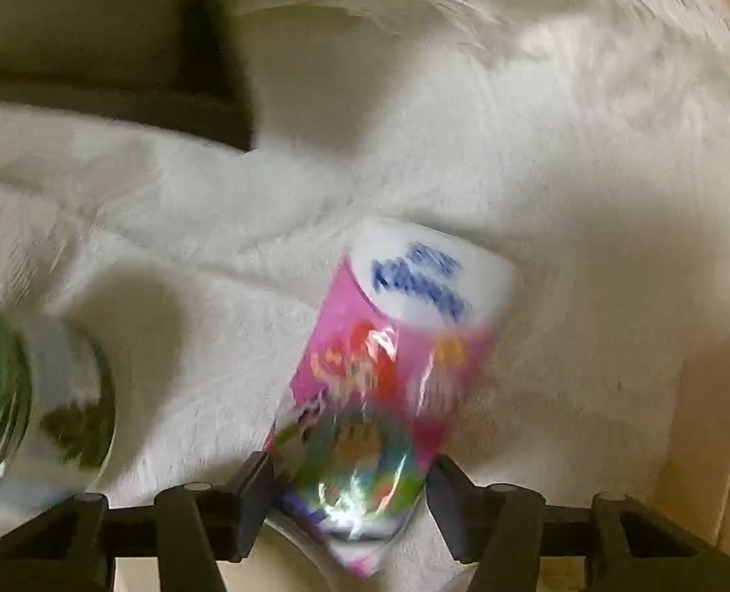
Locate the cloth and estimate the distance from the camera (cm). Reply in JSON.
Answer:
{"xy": [608, 163], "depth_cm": 16.8}

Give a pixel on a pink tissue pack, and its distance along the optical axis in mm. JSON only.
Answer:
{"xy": [380, 390], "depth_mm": 143}

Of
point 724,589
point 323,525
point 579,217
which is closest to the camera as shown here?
point 724,589

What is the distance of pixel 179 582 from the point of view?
5.6 cm

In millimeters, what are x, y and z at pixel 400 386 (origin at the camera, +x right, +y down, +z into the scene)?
(10, 26, 143)

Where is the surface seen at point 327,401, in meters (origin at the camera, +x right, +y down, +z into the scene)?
(-0.011, 0.031, 0.144)

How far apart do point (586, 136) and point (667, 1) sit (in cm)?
6.4

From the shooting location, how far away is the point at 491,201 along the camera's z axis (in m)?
0.183

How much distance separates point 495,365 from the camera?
0.571ft

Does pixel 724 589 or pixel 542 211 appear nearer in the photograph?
pixel 724 589

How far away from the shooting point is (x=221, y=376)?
171 mm

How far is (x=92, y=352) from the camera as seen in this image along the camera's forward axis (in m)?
0.162

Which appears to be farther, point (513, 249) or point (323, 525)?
point (513, 249)

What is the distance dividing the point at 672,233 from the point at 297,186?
151 millimetres

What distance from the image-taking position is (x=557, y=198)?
0.177 m

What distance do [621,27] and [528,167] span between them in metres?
0.065

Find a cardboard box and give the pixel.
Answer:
(728, 424)

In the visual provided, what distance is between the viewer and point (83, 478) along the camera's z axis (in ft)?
0.486

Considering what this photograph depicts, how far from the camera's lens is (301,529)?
138mm

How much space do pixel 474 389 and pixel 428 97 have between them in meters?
0.107
